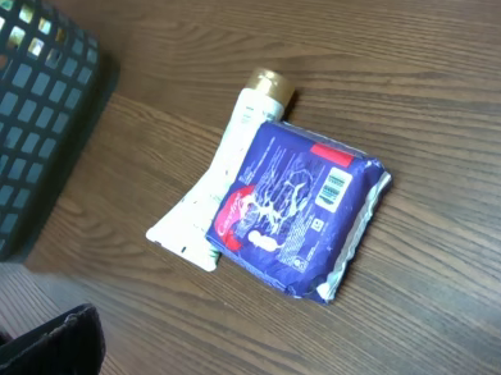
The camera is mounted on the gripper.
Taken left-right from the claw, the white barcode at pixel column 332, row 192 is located 2.3 centimetres right.
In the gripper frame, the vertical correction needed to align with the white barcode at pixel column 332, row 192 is 7.9 centimetres down.
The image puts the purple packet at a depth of 34.2 centimetres.
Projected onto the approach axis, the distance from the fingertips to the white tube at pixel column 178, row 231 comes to 28.2 centimetres.
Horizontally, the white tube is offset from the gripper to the left.
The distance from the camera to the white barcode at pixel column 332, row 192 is 33.1 centimetres.
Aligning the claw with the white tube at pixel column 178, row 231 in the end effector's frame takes 12.4 centimetres left and 15.1 centimetres down.
